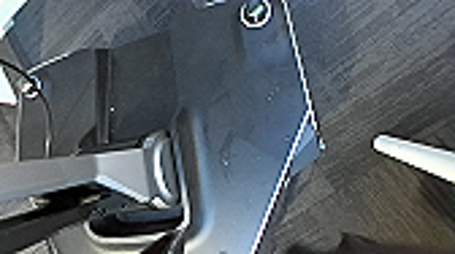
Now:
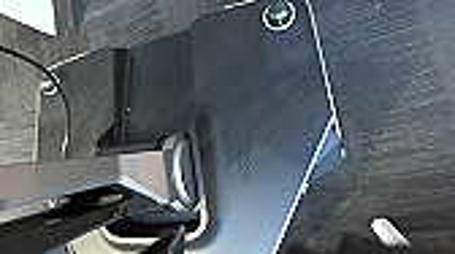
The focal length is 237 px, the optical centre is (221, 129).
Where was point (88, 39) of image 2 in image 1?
hidden
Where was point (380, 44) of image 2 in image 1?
out of view
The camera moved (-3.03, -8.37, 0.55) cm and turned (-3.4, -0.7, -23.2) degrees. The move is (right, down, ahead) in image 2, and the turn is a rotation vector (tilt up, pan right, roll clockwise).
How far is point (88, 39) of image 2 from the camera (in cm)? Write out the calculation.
Match in image 1: hidden, so can't triangulate
Depth ~ 89.0 cm
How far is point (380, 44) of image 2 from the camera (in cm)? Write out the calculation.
Match in image 1: out of view, so can't triangulate
Depth ~ 62.4 cm
